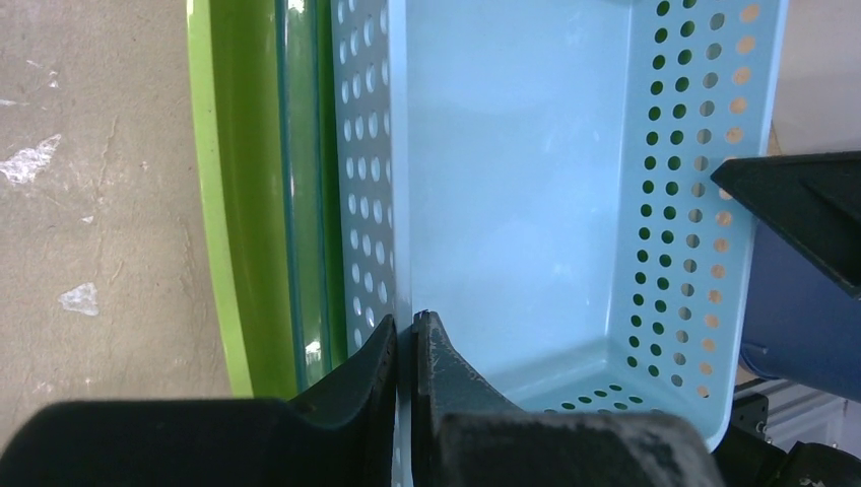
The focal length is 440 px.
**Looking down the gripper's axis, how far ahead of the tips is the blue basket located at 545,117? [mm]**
approximately 143 mm

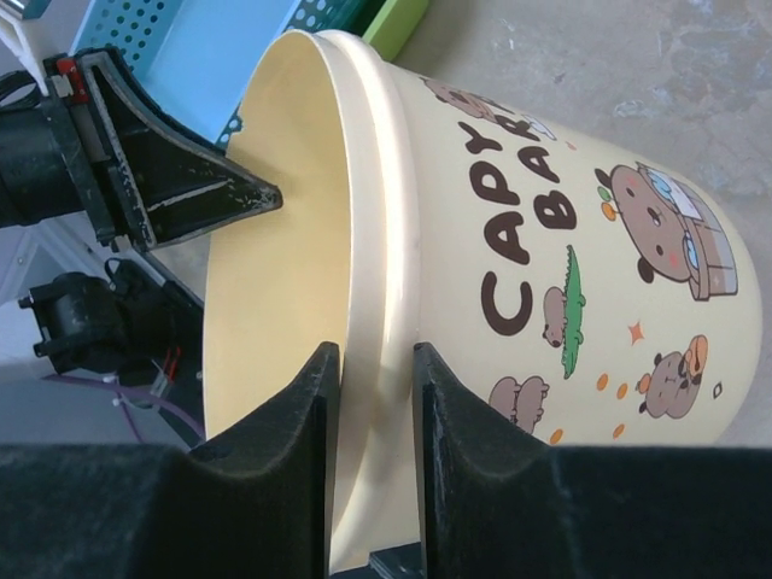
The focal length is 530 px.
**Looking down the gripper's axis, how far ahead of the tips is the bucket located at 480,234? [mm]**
approximately 44 mm

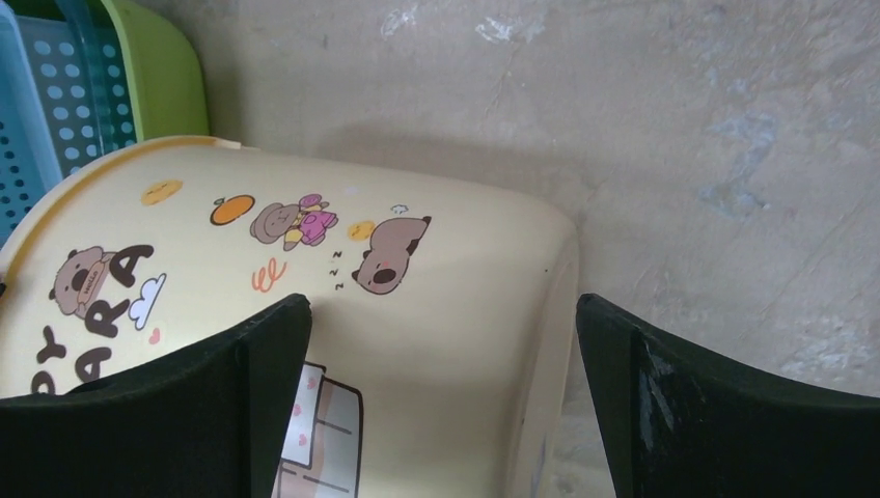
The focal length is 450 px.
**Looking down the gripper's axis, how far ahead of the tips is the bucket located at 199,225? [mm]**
approximately 47 mm

